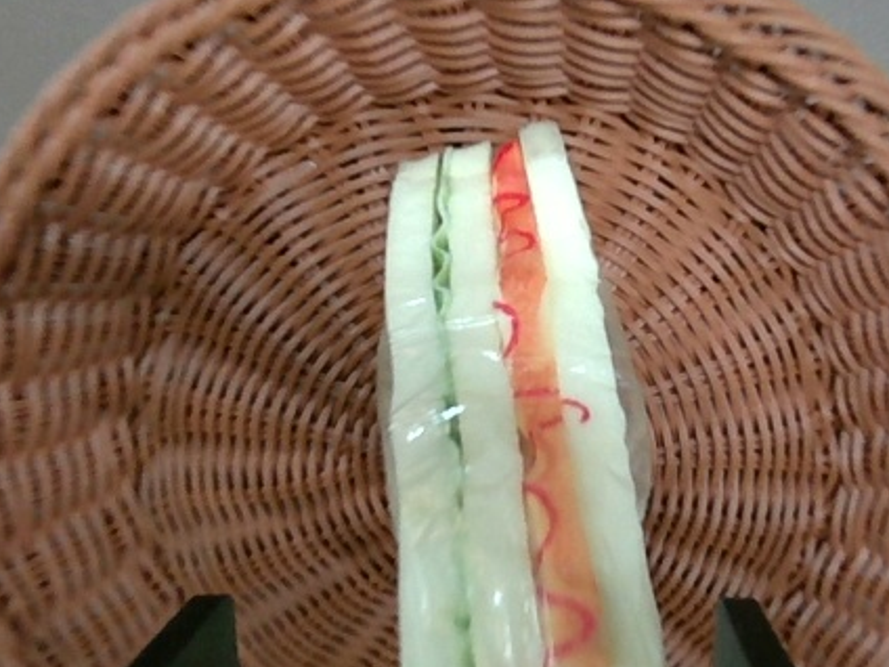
| Euclidean distance to the basket at (147, 433) from fingertips | 15 centimeters |
